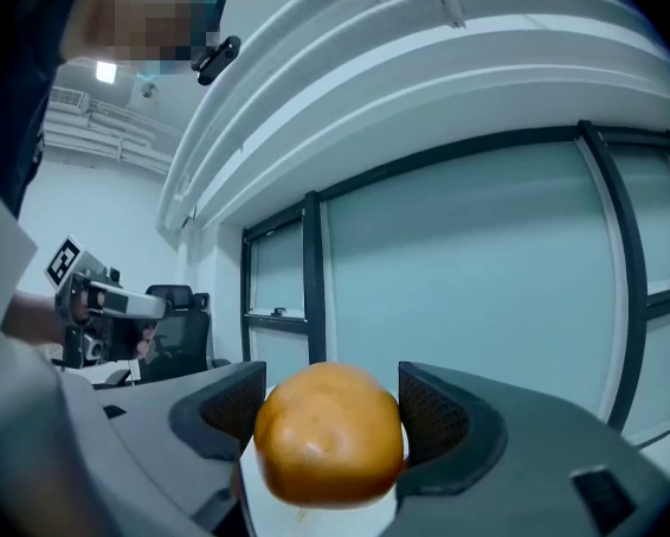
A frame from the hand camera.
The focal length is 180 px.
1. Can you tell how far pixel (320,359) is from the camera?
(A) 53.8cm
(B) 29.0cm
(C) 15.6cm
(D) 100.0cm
(D)
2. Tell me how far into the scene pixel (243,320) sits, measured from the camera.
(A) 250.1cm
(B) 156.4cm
(B)
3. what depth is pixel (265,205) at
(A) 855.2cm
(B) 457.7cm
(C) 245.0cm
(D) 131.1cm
(D)
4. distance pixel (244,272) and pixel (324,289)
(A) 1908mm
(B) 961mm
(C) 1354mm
(B)
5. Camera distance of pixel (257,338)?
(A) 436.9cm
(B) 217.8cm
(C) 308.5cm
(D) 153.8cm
(D)
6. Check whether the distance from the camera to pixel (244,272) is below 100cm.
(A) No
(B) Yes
(A)
